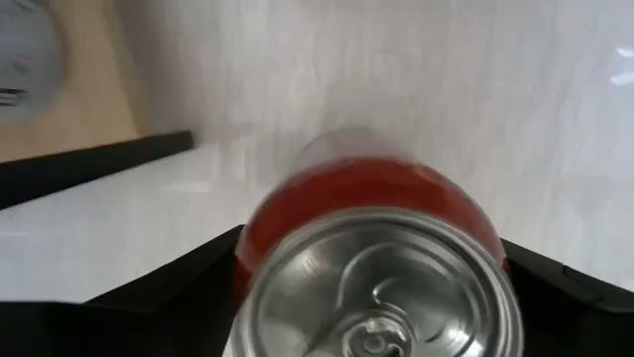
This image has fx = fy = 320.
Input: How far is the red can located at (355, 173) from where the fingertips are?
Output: 4.4cm
